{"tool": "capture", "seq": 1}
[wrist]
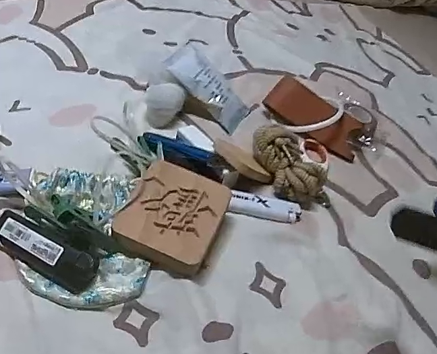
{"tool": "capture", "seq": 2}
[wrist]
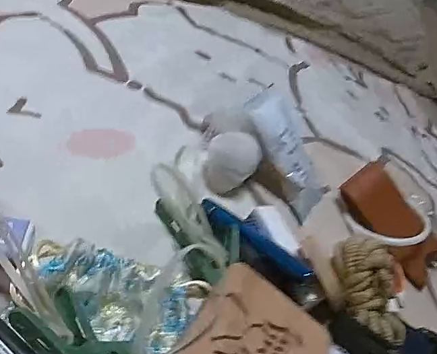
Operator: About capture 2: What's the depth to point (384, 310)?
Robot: Estimated at 0.233 m.
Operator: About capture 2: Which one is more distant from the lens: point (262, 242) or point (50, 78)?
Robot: Point (50, 78) is deeper.
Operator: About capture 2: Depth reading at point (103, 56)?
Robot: About 0.341 m.
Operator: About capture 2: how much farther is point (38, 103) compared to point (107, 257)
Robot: 0.090 m.
